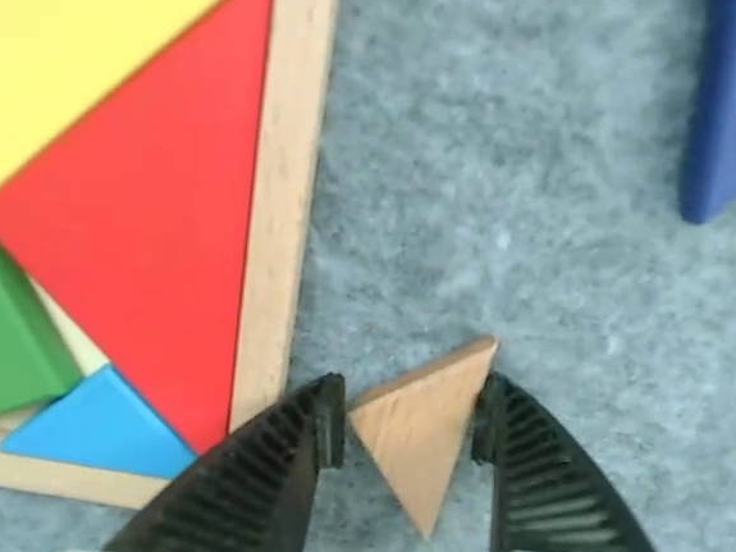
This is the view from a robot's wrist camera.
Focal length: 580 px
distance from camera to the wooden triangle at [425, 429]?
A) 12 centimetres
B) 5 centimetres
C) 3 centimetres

A)

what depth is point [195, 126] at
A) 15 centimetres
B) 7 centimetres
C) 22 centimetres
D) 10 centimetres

D)

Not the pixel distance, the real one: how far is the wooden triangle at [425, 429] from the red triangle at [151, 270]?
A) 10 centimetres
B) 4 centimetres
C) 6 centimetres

C)

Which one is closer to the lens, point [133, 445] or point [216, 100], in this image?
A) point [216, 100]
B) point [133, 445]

A)

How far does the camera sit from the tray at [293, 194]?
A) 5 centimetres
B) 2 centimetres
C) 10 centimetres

C)

